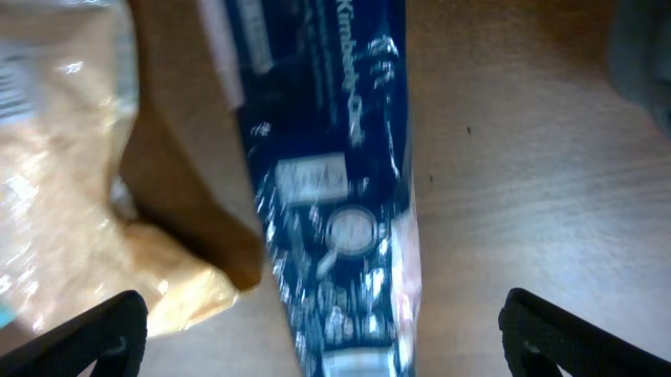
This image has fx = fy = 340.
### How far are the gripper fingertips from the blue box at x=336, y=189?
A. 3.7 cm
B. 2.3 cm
A

